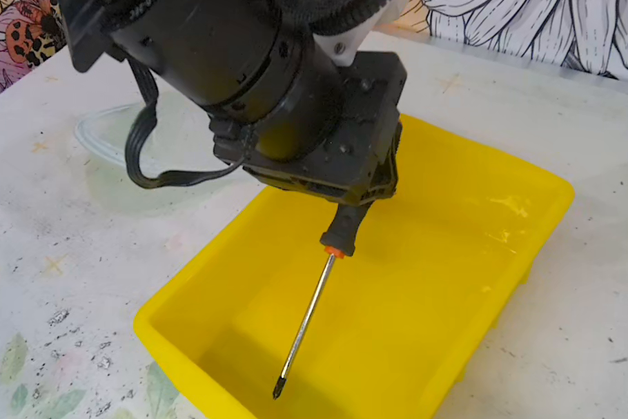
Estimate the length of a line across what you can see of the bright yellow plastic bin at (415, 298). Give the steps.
Physical span ≈ 17.3 cm
Edge pixels: (240, 213), (466, 362)
Span in pixels = √((466 − 240)² + (362 − 213)²) = 271 px
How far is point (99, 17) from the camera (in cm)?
14.4
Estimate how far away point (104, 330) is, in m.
0.38
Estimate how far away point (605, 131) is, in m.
0.41
